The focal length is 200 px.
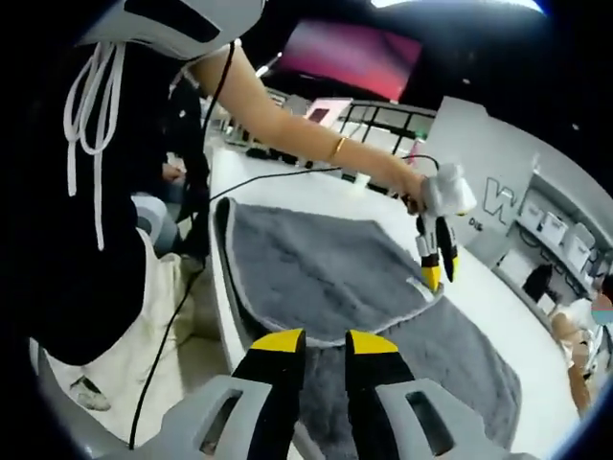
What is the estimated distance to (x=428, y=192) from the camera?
0.907 ft

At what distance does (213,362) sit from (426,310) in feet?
1.074

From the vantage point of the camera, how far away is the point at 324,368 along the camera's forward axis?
4.90 inches

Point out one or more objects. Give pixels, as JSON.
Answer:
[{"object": "cable", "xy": [169, 327]}]

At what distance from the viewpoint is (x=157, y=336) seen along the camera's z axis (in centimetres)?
18.6

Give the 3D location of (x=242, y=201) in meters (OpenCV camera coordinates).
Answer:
(-0.133, -0.067, 0.339)

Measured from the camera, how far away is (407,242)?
0.521 metres

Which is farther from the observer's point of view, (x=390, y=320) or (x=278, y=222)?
(x=278, y=222)

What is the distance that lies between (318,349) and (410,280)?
0.216 m

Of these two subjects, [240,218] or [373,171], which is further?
[373,171]

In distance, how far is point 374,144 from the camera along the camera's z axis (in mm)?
4118

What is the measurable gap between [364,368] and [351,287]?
0.153 m

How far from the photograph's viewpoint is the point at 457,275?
467 mm

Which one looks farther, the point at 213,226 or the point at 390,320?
the point at 213,226

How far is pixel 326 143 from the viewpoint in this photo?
33.6 centimetres

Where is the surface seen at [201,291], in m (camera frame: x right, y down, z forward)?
(-0.230, 0.103, 0.347)

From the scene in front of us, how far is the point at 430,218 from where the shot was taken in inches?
11.41

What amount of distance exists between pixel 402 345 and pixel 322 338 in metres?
0.090
